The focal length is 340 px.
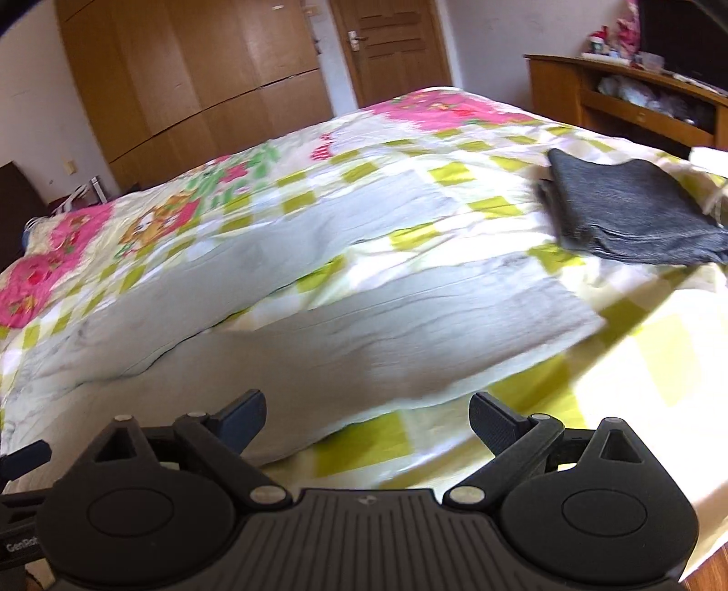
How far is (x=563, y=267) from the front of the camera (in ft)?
0.93

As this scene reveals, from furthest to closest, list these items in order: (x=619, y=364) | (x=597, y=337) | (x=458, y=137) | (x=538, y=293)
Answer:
(x=458, y=137), (x=538, y=293), (x=597, y=337), (x=619, y=364)

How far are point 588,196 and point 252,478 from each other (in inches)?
15.18

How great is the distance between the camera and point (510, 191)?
1.313ft

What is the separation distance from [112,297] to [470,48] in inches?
119.08

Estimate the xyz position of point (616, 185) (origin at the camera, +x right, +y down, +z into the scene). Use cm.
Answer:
(30.2, -15.8, 30.7)

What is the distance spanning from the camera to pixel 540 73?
3.548 feet

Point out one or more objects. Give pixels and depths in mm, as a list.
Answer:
- patterned quilt [455, 136]: 601 mm
- folded dark grey garment [637, 218]: 263 mm
- wardrobe [204, 68]: 1593 mm
- door [387, 41]: 2166 mm

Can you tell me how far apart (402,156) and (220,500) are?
0.57 metres

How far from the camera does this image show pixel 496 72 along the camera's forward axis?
197.9 cm

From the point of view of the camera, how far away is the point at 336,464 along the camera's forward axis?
17.5cm

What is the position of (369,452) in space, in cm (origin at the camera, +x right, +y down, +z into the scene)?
(0.1, 7.5, 17.8)

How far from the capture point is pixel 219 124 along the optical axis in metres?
1.88

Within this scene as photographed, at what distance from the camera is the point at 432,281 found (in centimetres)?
30.1

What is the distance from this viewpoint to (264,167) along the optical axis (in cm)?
75.3

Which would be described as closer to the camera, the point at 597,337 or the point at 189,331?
the point at 597,337

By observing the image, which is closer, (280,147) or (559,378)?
(559,378)

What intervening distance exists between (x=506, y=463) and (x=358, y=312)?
237 millimetres
